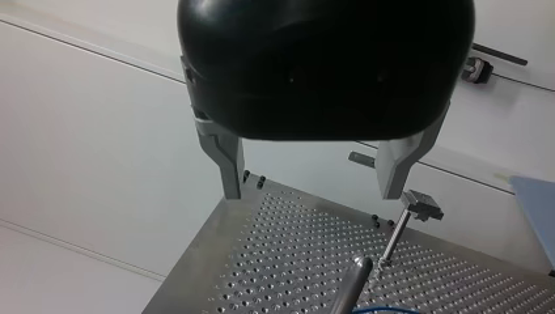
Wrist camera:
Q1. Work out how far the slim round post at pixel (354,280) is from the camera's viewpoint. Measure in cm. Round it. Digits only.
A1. 22

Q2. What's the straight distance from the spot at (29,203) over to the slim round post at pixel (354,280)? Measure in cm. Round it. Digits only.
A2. 142

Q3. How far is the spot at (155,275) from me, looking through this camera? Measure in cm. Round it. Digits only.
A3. 136

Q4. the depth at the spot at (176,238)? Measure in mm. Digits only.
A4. 1308

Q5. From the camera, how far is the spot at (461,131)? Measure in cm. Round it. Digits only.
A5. 134

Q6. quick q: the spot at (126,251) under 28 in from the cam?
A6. No.

